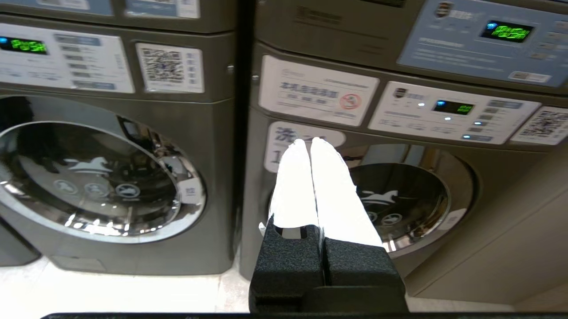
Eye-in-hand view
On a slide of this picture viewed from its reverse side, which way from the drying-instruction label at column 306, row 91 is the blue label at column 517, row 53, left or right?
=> left
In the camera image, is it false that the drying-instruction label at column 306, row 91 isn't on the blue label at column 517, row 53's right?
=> no
